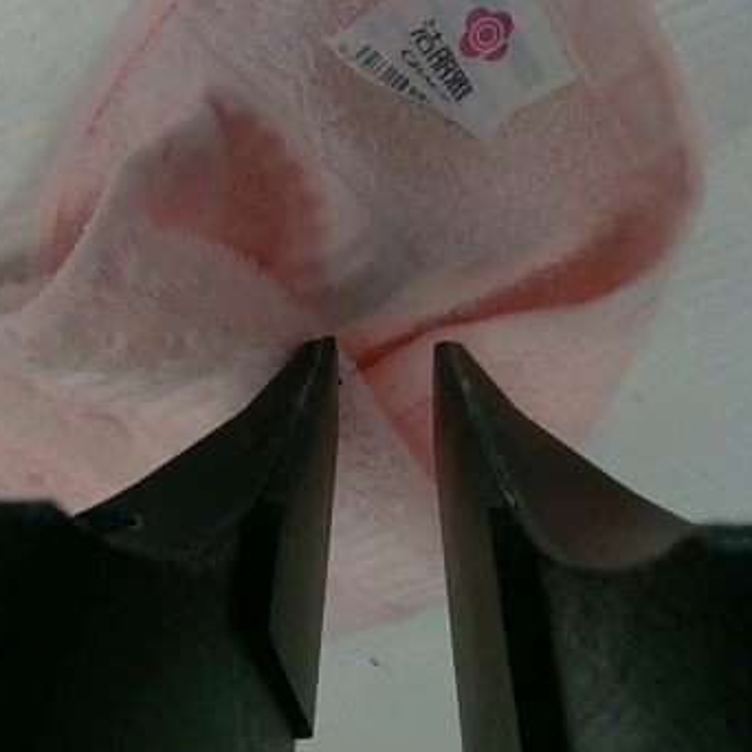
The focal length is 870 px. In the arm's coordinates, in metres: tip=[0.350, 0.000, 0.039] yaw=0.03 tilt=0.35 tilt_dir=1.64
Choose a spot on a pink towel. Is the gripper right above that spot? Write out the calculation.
Pink towel: pixel (385, 122)
Spot straight below the gripper: (386, 290)
Error right in the image ≈ 0.000 m
Error up in the image ≈ 0.034 m
Image right, in the arm's axes = (cos(yaw), sin(yaw)) = (cos(0.03), sin(0.03)) = (1.000, 0.030)
Image up, in the arm's axes = (-sin(yaw), cos(yaw)) = (-0.030, 1.000)
Move = error right × image right + error up × image up = 0.000 × (1.000, 0.030) + 0.034 × (-0.030, 1.000) = (-0.001, 0.034) m
Goal = tip + move = (0.350, 0.000) + (-0.001, 0.034) = (0.349, 0.034) m
Length of the move = √((-0.001)² + 0.034²) = 0.034 m
Lined up (within 0.02 m)? 0.034 ≥ 0.02, so no
